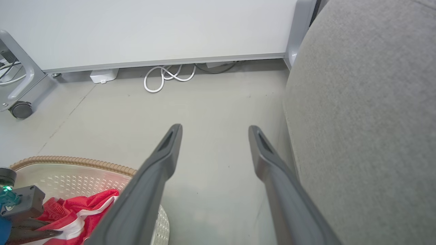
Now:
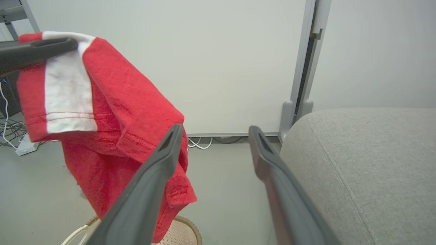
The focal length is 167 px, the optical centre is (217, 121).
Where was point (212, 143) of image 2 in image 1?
[195, 73]
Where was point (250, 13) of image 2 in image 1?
out of view
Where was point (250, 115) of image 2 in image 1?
[247, 25]
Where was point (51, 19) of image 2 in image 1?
out of view
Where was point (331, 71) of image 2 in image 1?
out of view
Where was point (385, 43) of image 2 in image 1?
out of view
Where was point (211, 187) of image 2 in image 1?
[192, 127]
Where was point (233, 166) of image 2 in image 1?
[222, 100]
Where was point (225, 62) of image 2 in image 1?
out of view
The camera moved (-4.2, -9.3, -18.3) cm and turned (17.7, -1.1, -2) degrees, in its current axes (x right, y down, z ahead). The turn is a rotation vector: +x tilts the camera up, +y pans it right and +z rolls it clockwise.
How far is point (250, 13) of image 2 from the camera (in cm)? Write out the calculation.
Match in image 1: out of view, so can't triangulate
Depth by eye ≈ 53.2 cm
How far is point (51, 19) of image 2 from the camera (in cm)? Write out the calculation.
Match in image 1: out of view, so can't triangulate
Depth by eye ≈ 57.1 cm
